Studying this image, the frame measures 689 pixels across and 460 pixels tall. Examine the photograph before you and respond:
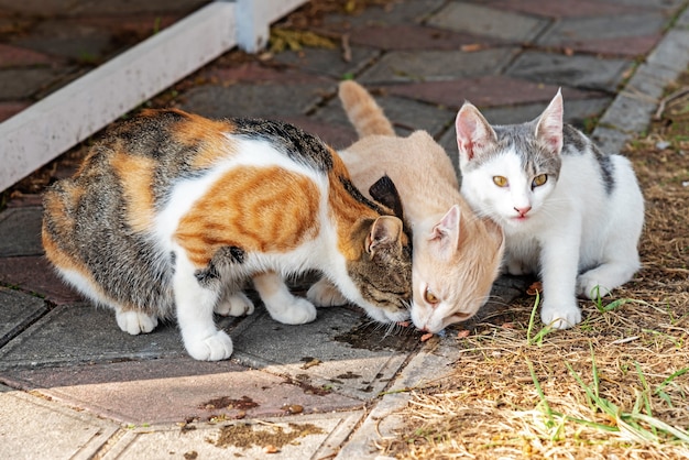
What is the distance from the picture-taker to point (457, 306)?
3.49 meters

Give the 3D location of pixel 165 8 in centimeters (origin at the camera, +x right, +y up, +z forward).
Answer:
(-131, 162, 696)

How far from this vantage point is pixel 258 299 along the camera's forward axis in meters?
3.99

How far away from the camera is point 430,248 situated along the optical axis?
3.45 meters

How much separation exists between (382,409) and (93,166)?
1.50 meters

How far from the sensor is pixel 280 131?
357 centimetres

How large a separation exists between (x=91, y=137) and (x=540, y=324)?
2.75 meters

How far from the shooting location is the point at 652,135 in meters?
5.32

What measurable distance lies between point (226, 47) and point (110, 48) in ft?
2.44

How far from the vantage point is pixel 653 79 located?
5.97m

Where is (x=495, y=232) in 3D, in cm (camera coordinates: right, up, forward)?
(58, -1, 367)

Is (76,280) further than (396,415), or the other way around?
(76,280)

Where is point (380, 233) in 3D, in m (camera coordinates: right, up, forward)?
(0.13, -0.01, 3.35)

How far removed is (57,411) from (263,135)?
3.97 ft

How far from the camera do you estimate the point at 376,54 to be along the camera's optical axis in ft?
20.7

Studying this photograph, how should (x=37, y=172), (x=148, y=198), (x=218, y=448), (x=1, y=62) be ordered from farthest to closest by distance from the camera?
(x=1, y=62), (x=37, y=172), (x=148, y=198), (x=218, y=448)

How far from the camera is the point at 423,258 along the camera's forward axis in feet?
11.3

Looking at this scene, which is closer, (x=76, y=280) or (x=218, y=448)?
(x=218, y=448)

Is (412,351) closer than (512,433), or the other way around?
(512,433)

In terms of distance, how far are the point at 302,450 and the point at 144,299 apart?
104cm

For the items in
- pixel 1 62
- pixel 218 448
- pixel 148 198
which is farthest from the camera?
pixel 1 62

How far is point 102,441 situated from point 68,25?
4.25m

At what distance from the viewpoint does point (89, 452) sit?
295cm
